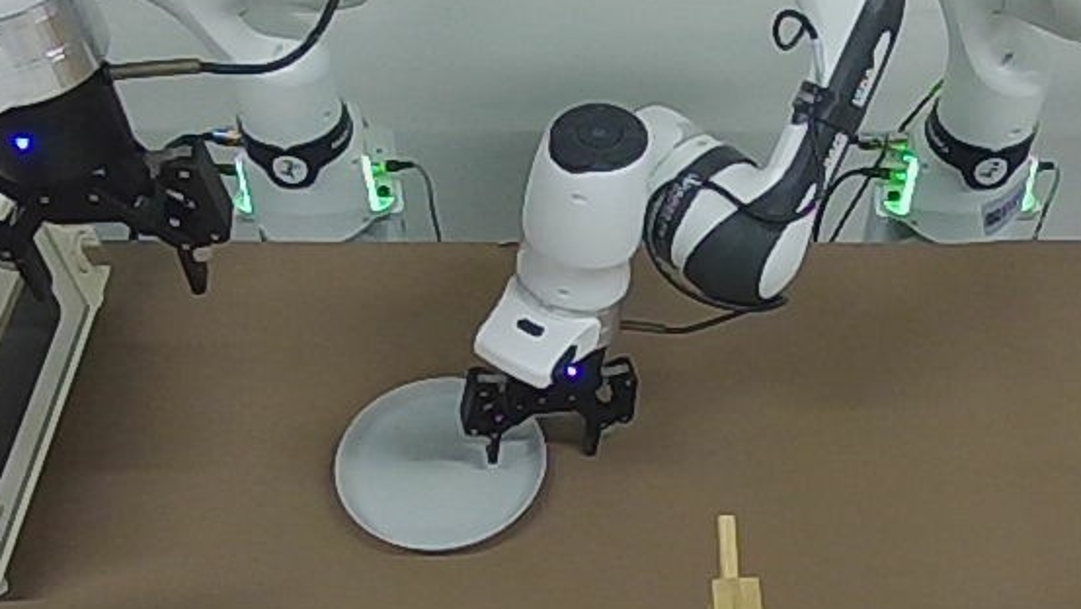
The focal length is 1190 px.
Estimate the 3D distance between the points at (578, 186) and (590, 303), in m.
0.105
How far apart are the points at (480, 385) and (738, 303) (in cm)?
23.2
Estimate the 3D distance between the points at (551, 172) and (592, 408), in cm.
26.2
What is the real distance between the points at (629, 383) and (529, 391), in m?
0.087
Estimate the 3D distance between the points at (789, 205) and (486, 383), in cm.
29.6
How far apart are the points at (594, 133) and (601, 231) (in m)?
0.066
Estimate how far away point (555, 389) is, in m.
0.969
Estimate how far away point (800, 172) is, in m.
0.850
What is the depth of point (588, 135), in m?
0.819
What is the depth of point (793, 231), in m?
0.869
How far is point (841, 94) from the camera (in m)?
0.838
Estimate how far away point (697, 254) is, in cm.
87.4
